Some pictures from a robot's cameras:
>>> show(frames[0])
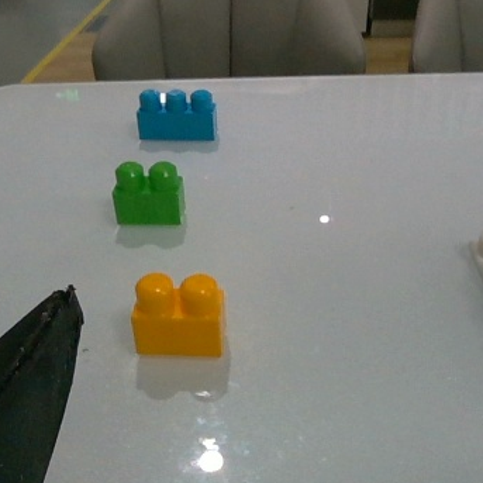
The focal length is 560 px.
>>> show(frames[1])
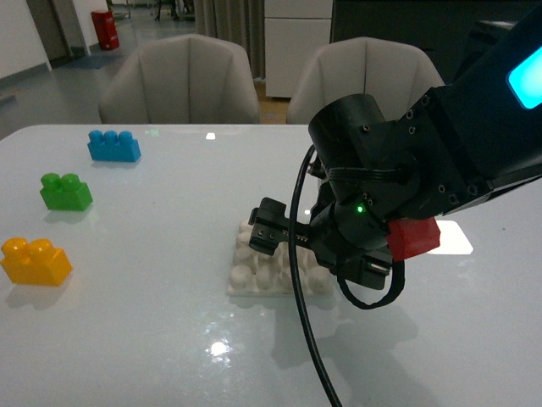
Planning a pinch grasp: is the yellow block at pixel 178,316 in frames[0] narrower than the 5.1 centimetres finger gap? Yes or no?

no

